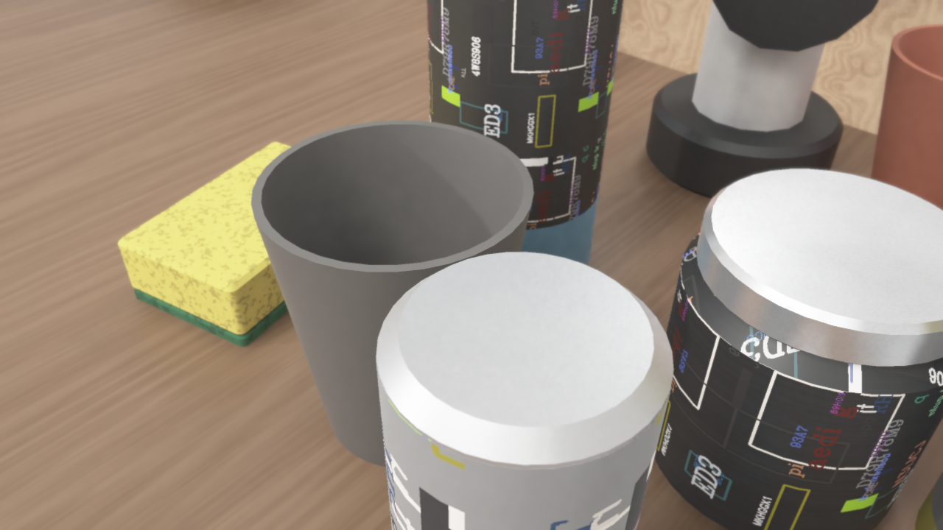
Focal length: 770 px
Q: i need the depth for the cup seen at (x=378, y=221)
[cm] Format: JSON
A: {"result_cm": 28.6}
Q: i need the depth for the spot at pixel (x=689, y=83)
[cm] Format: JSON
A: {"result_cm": 44.9}
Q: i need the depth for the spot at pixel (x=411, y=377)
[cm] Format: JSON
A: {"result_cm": 12.8}
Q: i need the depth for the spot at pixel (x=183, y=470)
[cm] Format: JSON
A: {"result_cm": 27.4}
